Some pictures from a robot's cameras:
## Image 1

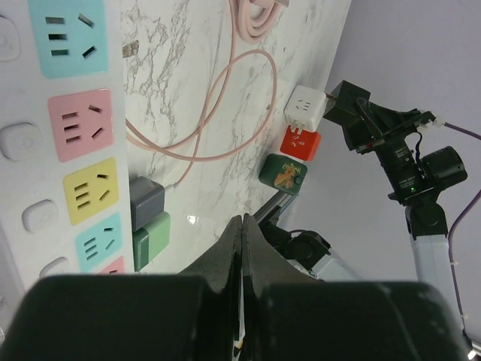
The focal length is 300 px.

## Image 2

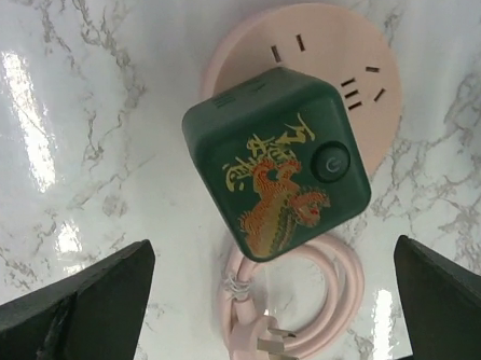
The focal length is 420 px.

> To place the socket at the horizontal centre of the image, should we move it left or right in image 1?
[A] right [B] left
[A]
